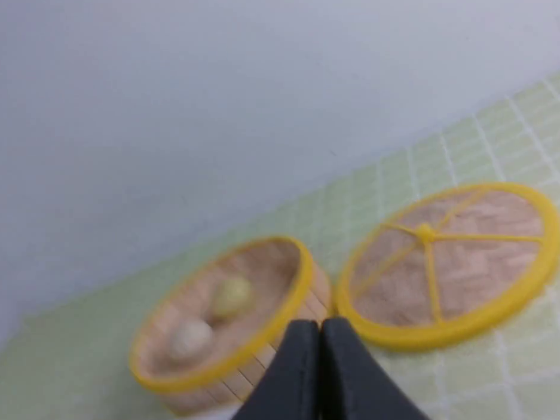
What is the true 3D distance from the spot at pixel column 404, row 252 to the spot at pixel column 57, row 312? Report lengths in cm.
74 cm
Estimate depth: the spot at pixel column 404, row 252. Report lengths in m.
0.51 m
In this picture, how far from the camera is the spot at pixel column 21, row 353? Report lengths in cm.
95 cm
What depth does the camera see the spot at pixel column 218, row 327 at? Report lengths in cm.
60 cm
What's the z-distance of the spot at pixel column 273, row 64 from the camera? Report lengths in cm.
73 cm
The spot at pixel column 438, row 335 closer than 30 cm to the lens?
no
